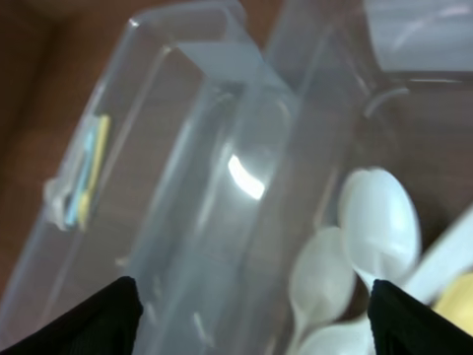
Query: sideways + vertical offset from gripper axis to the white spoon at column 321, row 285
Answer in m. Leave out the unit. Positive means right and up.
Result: 0.040, -0.067
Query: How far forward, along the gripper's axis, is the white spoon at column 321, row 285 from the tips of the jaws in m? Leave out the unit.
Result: 0.075
